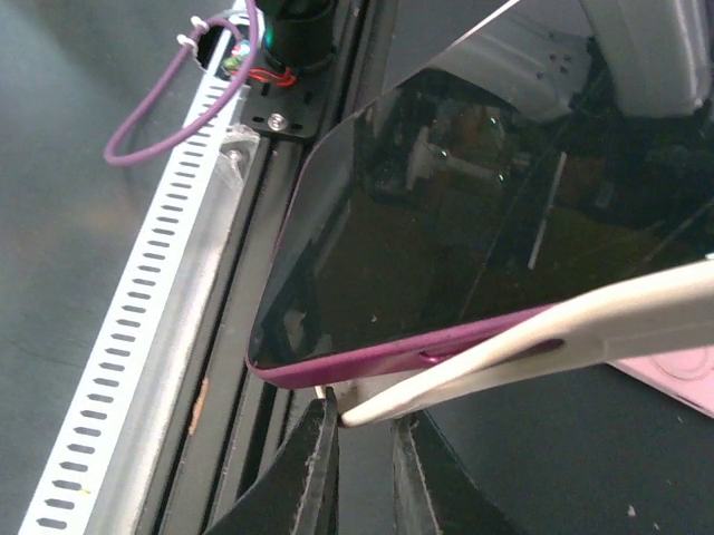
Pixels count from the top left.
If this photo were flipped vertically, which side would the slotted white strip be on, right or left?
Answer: left
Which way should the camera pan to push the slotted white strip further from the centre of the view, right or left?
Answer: right
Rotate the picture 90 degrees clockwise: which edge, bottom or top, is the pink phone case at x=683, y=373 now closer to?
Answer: bottom
